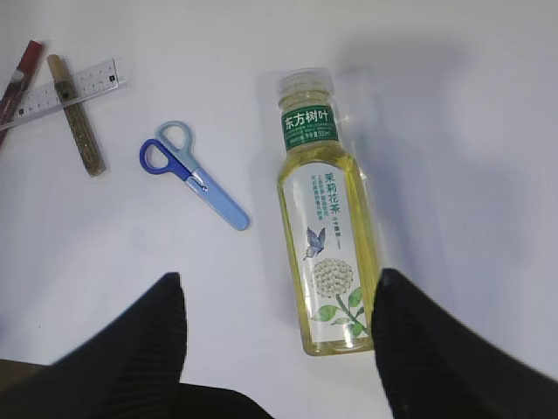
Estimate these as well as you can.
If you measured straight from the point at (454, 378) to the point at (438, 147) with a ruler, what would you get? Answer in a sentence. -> My estimate is 290 millimetres.
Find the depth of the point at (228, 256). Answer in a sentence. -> I'd estimate 368 millimetres.
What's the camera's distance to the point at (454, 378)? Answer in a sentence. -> Its depth is about 71 millimetres.
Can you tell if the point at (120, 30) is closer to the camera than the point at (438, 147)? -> no
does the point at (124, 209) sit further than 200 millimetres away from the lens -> yes
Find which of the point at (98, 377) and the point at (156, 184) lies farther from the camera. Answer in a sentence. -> The point at (156, 184) is deeper.
